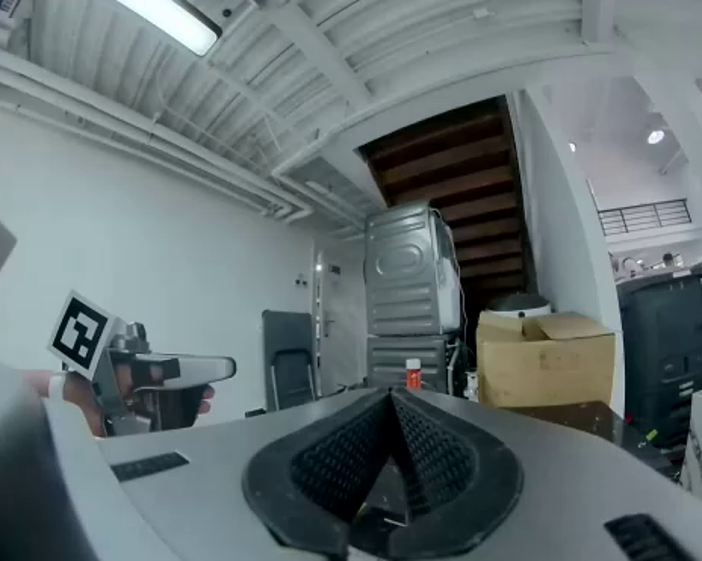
For point (501, 369) versus point (239, 117), the deeper object is point (239, 117).
Checking point (546, 127) against point (321, 268), the one with less depth is point (546, 127).
The scene depth at point (345, 244) is 11.2ft.
The camera is separated from point (371, 318) by 4.6ft.
The distance from point (345, 244) to point (546, 127) is 9.4ft.
The z-distance from the camera to point (326, 351) is 9.4ft.
The distance from point (371, 318) to point (321, 268) is 5.7ft.
